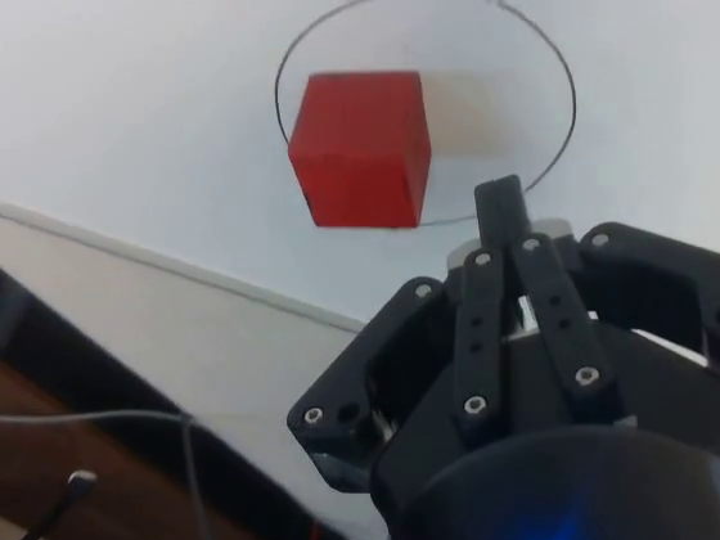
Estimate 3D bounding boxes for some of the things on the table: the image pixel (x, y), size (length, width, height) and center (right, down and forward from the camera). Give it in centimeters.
- red cube: [360, 143]; [5.0, 4.2, 5.8]; [0.4, -5.7, 35.0] cm

